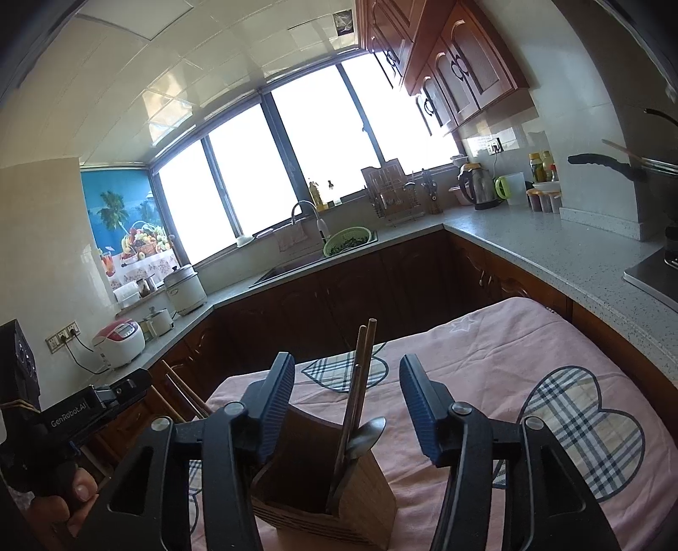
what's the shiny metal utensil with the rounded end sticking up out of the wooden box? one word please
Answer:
spoon
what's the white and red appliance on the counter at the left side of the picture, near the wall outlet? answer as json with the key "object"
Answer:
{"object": "rice cooker"}
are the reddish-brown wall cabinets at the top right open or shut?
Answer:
they're shut
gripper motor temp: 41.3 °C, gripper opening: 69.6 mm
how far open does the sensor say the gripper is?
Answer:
69.6 mm
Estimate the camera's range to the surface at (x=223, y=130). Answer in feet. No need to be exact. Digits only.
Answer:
6
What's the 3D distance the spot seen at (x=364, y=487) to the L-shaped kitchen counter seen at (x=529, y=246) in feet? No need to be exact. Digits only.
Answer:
2
